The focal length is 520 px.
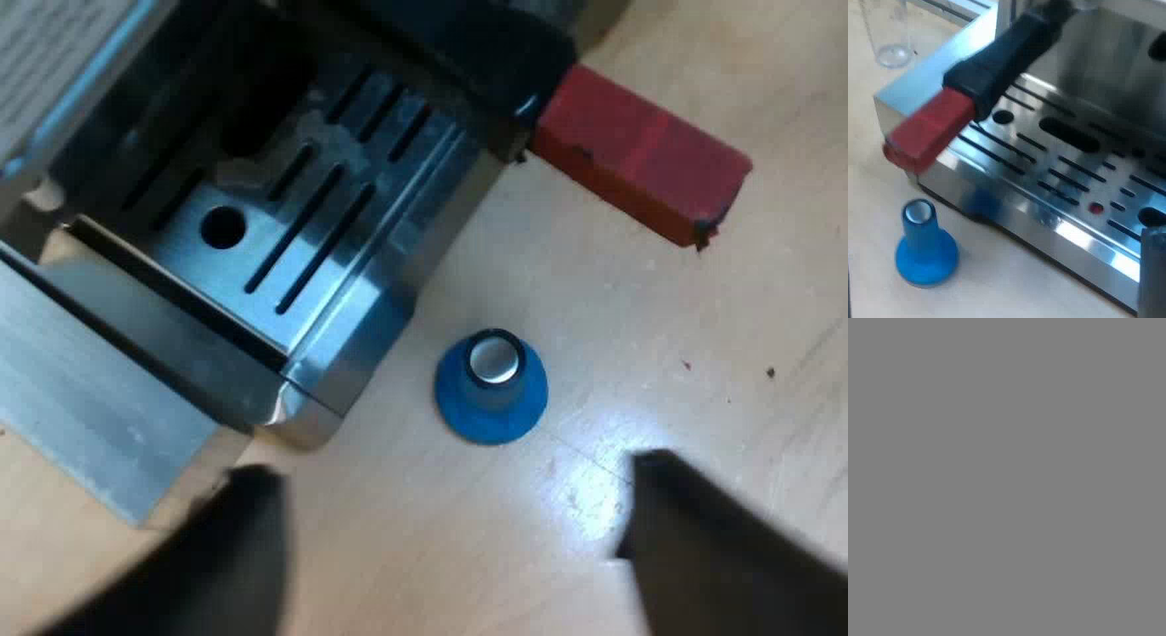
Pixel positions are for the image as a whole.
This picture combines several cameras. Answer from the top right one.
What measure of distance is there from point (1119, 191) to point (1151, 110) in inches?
3.05

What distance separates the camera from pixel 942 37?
2.056 feet

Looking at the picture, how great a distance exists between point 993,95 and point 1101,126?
0.200 meters

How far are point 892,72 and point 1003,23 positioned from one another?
0.166 meters

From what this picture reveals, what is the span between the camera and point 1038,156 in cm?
42.3

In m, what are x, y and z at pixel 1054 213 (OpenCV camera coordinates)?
(0.036, 0.041, 0.387)

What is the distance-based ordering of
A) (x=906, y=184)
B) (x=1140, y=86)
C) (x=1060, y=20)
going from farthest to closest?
(x=906, y=184)
(x=1140, y=86)
(x=1060, y=20)

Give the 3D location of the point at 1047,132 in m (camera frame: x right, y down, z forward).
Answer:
(0.035, -0.022, 0.442)

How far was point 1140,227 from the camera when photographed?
38.0 cm

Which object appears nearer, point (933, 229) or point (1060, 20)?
point (1060, 20)

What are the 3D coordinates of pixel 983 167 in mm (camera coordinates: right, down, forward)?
(-19, 7, 414)

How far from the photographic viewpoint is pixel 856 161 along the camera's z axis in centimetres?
49.0

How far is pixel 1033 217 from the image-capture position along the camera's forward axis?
0.387 meters

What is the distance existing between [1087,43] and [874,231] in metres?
0.237

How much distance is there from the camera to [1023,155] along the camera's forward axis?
0.426 metres

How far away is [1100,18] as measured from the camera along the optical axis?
0.405 metres

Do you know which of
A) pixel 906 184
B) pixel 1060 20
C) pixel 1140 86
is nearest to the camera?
pixel 1060 20

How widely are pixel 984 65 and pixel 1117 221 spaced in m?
0.171

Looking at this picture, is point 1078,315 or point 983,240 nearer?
point 1078,315

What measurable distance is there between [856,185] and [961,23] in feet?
0.872

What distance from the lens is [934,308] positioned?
395mm

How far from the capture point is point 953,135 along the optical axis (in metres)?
0.255
